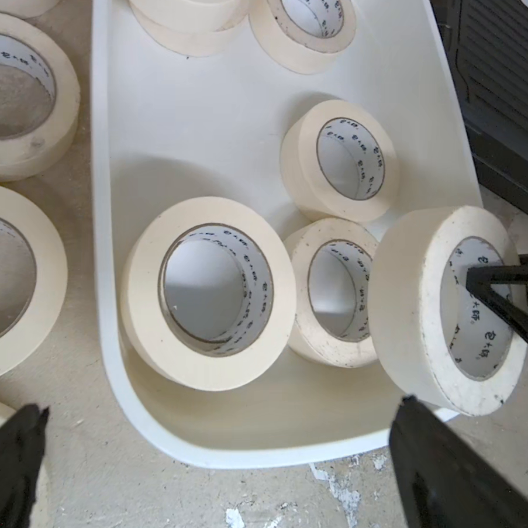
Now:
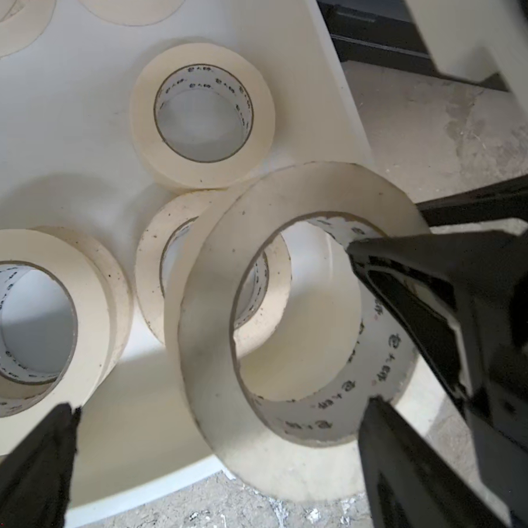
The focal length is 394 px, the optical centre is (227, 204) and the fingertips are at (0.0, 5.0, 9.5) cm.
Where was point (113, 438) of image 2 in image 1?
[240, 410]
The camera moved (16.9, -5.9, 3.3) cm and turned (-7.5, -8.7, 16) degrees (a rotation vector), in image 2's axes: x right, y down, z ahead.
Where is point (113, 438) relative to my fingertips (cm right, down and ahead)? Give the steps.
Same point in image 1: (240, 410)
Lens distortion: small
Corrected for the turn = (240, 410) rotated by (7.5, 8.7, -16) degrees = (346, 334)
Parallax in x = 346 - 113 = 233 px
Pixels from centre = 346 - 227 = 119 px
Depth = (focal length * move right - pixels from centre * move ahead) / parallax = (394 * 16.9 - 119 * 3.3) / 233 = (6658.6 - 392.7) / 233 = 6265.9 / 233 = 26.9 cm
Right of the camera: about -7.8 cm
Down from the camera: about 15.0 cm
Offset = (right, down, depth) - fingertips = (-7.8, 15.0, 26.9) - (0.0, 5.0, 9.5) = (-7.8, 10.0, 17.4) cm
Between the fingers? no
